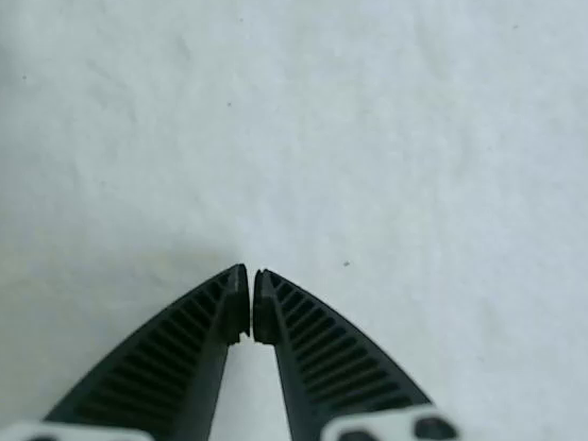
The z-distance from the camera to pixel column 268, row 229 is 153 millimetres.
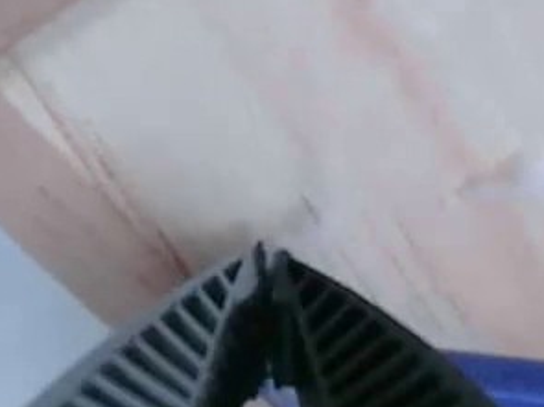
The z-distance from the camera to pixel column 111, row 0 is 108 millimetres.
